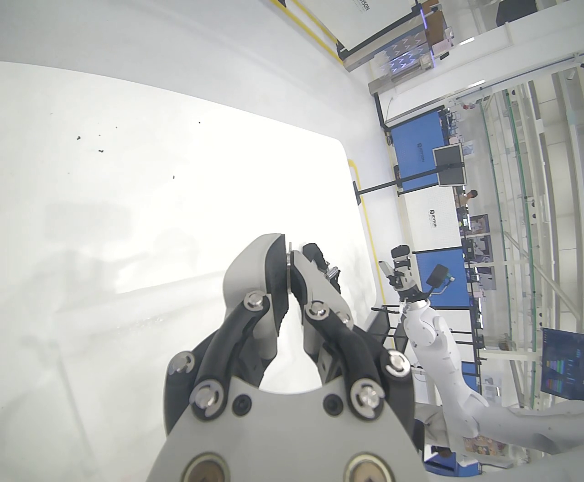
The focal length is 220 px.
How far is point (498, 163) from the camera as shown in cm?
362.5

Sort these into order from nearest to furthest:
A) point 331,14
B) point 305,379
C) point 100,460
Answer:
point 100,460 → point 305,379 → point 331,14

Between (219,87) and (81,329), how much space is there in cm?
160.1

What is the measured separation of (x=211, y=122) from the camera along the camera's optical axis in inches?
13.05

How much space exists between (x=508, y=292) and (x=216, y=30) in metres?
5.614

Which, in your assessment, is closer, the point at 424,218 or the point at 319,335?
the point at 319,335

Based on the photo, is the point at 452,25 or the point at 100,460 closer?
the point at 100,460

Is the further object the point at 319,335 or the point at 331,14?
the point at 331,14

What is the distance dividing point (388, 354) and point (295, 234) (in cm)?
40.2

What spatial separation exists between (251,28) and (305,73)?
71.2 centimetres

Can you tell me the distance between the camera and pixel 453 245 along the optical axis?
3.773 meters

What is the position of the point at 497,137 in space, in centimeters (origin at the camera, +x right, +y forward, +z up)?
(370.8, 356.0, 199.8)

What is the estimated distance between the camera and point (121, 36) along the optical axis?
93.6cm

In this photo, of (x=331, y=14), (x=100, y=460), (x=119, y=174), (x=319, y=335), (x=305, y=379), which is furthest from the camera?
(x=331, y=14)

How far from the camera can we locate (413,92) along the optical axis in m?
3.580

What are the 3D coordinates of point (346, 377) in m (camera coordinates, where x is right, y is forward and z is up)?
(0.018, 0.065, -0.038)

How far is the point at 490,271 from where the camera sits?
3897 millimetres

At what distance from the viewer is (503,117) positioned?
3.442 metres

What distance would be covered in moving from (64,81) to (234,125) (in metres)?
0.224

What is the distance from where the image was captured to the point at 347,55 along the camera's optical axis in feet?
9.609

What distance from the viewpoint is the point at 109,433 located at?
17.8cm

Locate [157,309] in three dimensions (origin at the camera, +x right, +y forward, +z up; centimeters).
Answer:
(-14.2, 23.5, -6.5)

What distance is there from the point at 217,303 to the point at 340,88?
3.428 m
